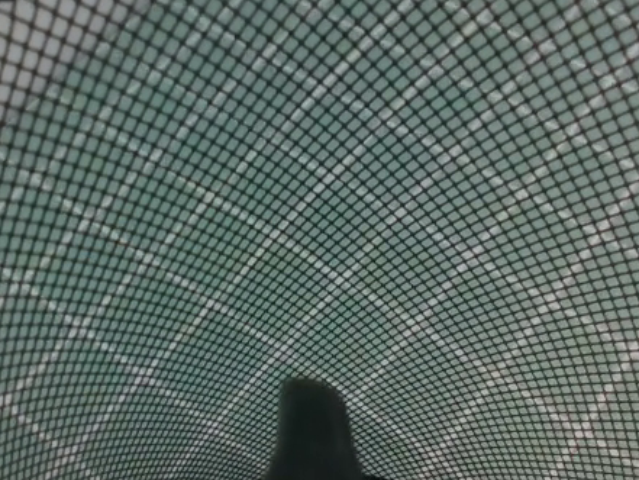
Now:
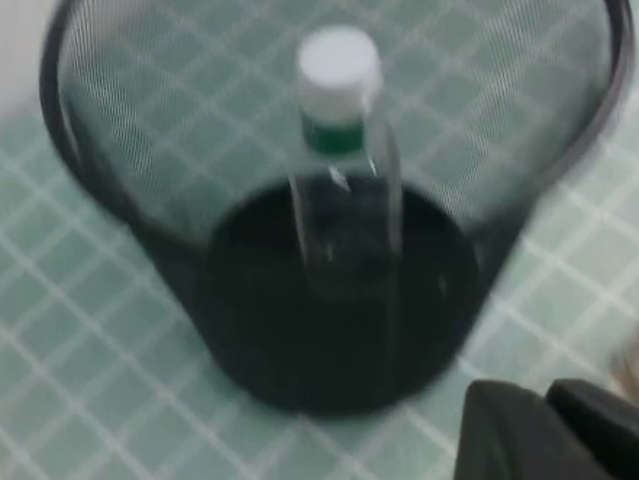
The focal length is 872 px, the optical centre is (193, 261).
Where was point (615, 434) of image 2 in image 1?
on the gripper
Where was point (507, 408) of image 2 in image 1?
on the gripper
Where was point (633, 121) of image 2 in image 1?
out of view
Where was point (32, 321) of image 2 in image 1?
out of view
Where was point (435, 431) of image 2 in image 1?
out of view
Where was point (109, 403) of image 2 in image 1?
out of view
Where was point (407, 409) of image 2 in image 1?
out of view
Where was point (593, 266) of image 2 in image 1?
out of view
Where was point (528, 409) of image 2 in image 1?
on the gripper
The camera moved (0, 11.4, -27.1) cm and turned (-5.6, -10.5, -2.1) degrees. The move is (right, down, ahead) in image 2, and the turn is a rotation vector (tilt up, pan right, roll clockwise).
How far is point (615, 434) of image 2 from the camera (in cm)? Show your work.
Same point in image 1: it moves with the camera, so can't triangulate
Depth by eye ≈ 9.6 cm
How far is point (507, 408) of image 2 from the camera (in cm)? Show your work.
Same point in image 1: it moves with the camera, so can't triangulate
Depth by eye ≈ 10.2 cm
